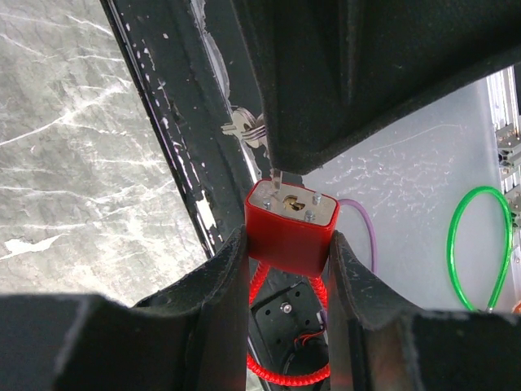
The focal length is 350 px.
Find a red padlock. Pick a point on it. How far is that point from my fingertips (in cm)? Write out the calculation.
Where the fingertips would meet: pixel (295, 239), depth ≈ 14.9 cm
Red padlock: pixel (292, 213), depth ≈ 12.4 cm
Forward = object depth − fingertip depth = 12.4 − 14.9 = -2.5 cm
Right of the fingertips ≈ 0.0 cm
Down from the fingertips ≈ -1.2 cm
Straight-line distance = √(forward² + right² + down²) = √((-2.5)² + 0.0² + (-1.2)²) = 2.8 cm
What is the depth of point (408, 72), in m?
0.078
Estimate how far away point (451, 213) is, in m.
0.549
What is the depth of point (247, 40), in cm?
8.0
